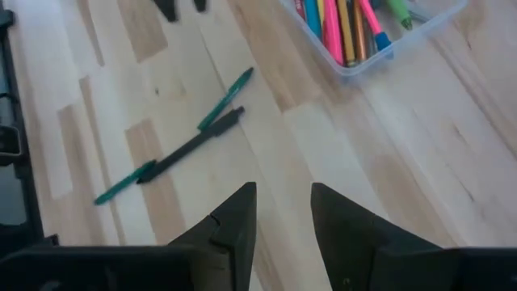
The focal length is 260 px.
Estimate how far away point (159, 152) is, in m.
0.297
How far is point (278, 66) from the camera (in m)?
0.282
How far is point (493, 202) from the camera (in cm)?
21.4
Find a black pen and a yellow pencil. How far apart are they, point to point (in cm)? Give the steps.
Black pen: at (229, 120), depth ≈ 28.1 cm
Yellow pencil: at (350, 40), depth ≈ 24.6 cm
Difference in the image plane ≈ 13.8 cm
Depth difference = 28.1 - 24.6 = 3.5 cm
Total distance = sqrt(difference in the image plane^2 + depth difference^2) = sqrt(13.8^2 + 3.5^2) = 14.2 cm
